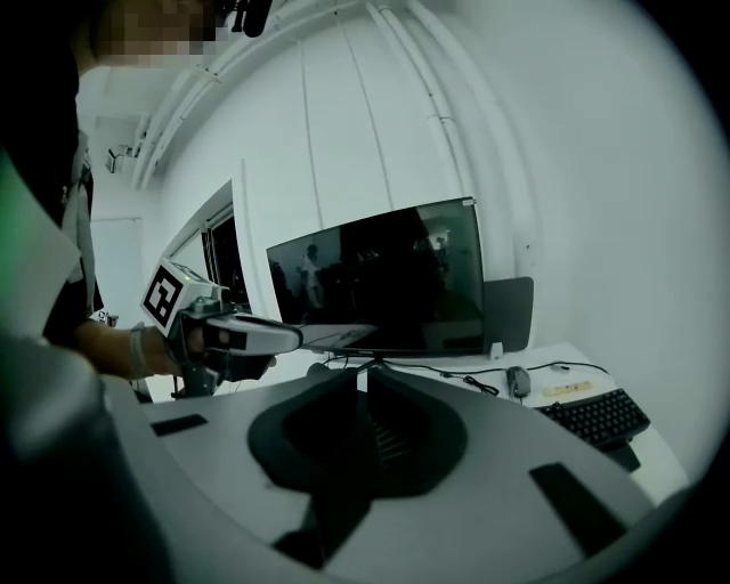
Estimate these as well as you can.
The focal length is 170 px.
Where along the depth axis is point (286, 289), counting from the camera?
roughly 53.8 centimetres
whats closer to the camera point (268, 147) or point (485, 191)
point (485, 191)
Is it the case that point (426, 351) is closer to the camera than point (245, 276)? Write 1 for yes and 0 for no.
1
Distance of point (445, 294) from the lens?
roughly 37.3 centimetres
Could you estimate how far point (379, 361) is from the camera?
roughly 55.7 centimetres
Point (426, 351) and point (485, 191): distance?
roughly 54.9 centimetres
